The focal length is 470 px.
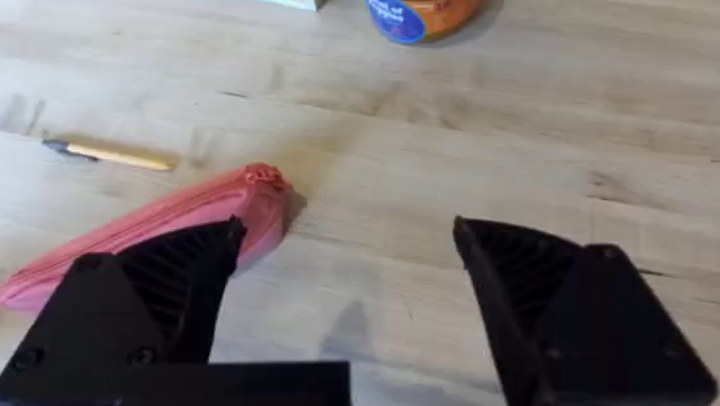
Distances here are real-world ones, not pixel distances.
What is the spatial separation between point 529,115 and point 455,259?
0.161m

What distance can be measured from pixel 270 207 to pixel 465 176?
0.594 feet

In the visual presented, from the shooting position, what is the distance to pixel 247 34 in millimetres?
518

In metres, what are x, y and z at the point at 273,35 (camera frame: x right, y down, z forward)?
(-0.096, -0.186, 0.516)

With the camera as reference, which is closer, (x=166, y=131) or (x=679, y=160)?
(x=679, y=160)

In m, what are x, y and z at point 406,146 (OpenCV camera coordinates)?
(0.045, -0.054, 0.456)

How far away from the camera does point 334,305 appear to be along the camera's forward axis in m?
0.410

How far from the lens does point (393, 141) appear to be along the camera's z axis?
18.09 inches

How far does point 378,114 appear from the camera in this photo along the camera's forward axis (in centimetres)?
47.1

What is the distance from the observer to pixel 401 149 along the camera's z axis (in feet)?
1.496

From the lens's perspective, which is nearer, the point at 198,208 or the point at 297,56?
the point at 198,208

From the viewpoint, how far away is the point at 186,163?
46.7 cm

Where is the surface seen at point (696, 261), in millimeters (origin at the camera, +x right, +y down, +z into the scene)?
(277, 48, 401)

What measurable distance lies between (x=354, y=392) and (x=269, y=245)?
14.2 centimetres

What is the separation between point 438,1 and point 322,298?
285mm

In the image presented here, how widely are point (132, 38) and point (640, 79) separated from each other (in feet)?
1.776

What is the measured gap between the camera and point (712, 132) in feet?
1.443

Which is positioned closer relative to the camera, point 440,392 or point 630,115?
point 440,392

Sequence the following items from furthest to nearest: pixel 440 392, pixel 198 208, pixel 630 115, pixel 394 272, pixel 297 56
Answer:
pixel 297 56, pixel 630 115, pixel 394 272, pixel 440 392, pixel 198 208

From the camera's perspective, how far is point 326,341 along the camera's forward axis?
1.315ft

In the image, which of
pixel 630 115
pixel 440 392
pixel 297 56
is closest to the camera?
pixel 440 392

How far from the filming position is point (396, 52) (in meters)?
0.496

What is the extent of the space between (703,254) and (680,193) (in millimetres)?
55
